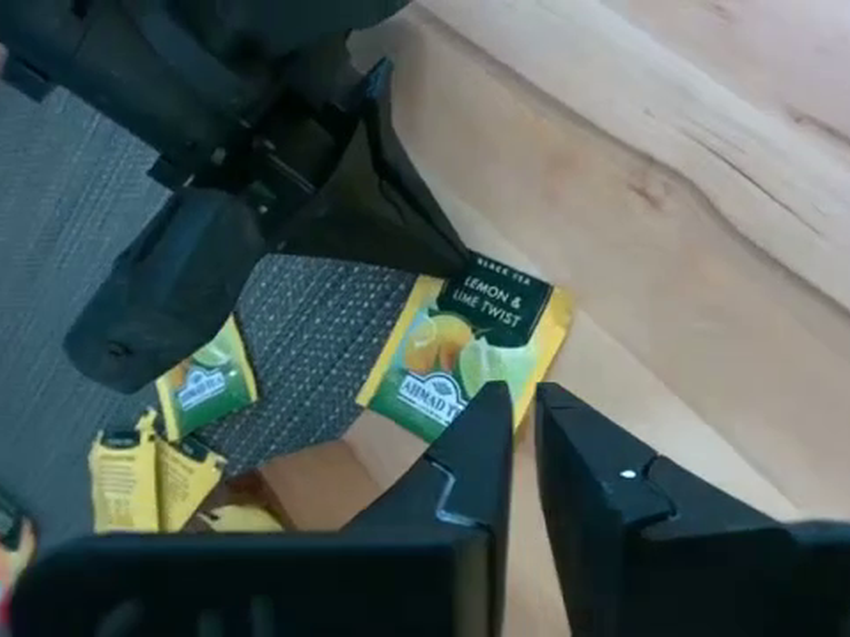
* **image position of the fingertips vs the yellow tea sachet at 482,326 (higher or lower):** lower
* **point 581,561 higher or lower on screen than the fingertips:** lower
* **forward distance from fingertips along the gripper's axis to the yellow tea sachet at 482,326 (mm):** 116
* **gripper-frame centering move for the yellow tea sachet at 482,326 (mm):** left by 7; down by 27
